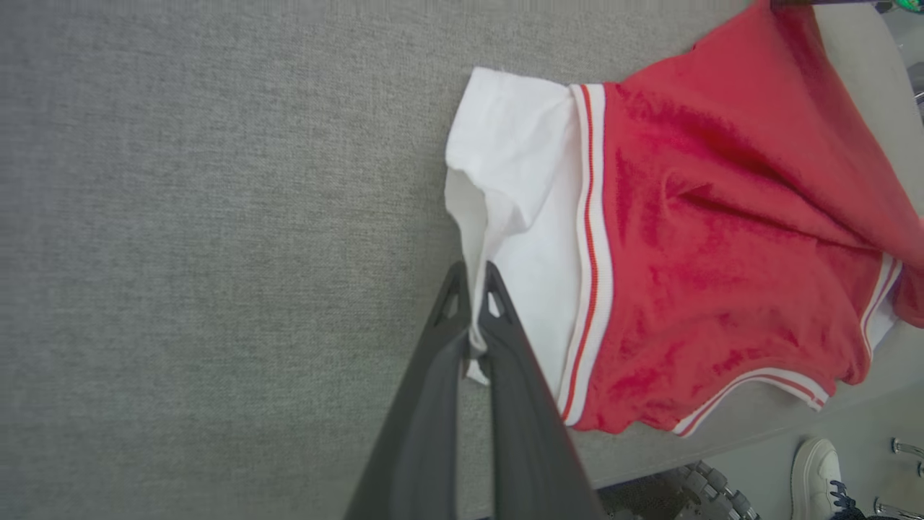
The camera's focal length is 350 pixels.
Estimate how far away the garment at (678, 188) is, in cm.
19.9
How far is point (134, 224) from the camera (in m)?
0.117
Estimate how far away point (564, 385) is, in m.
0.160
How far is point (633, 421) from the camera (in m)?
0.174
